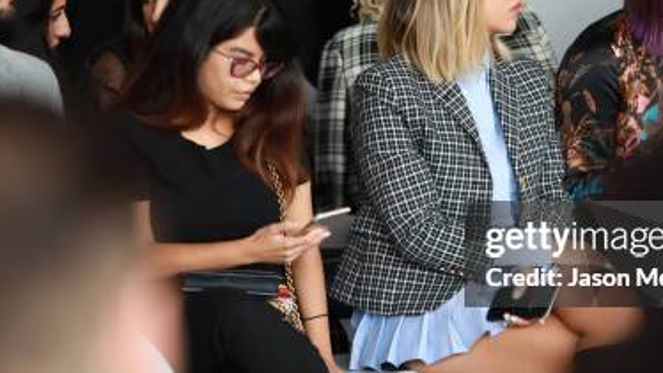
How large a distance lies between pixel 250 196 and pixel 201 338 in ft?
1.52

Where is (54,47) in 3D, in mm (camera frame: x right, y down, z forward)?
(-741, -372, 7931)

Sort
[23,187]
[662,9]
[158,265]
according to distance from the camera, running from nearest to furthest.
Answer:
[23,187] < [158,265] < [662,9]

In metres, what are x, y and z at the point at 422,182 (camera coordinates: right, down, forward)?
(0.20, -0.01, 6.40)

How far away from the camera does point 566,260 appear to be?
6.78m

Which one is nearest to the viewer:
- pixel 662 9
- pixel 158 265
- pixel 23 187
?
pixel 23 187

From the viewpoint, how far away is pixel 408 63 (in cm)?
658

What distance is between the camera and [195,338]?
5.97 metres

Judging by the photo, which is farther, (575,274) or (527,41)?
(527,41)

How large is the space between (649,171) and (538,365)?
477cm

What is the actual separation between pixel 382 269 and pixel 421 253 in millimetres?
149

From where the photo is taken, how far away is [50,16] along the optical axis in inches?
316

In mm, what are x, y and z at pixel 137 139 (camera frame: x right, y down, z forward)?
(-409, -99, 6251)

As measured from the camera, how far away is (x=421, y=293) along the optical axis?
648 centimetres

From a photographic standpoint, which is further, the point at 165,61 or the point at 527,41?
the point at 527,41

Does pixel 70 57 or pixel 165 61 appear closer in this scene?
pixel 165 61

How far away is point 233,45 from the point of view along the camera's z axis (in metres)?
6.23

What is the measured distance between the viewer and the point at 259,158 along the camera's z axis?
6377mm

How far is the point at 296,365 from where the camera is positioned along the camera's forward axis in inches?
229

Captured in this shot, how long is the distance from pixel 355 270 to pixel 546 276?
44 centimetres

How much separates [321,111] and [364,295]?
138 cm

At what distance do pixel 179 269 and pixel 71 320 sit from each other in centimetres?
436

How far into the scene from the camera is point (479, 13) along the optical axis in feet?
21.7
